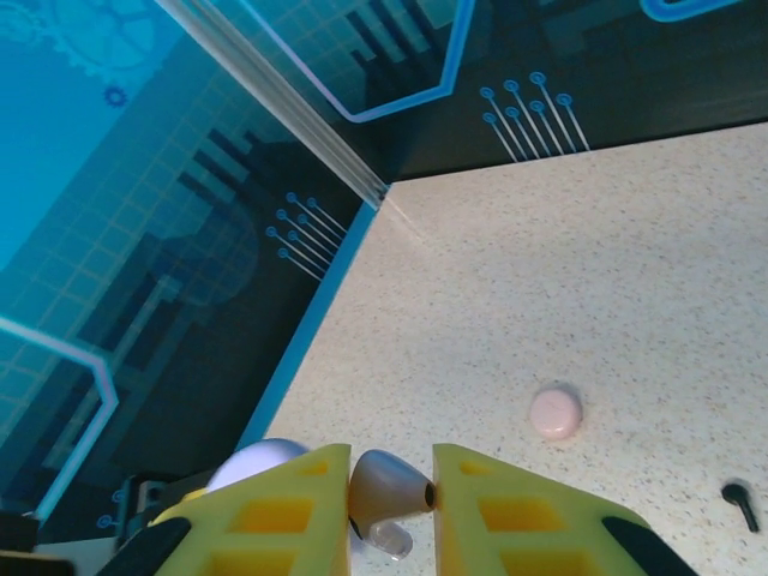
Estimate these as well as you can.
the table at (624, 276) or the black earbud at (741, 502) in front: black earbud
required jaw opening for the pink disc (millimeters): 45
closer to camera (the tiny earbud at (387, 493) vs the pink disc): tiny earbud
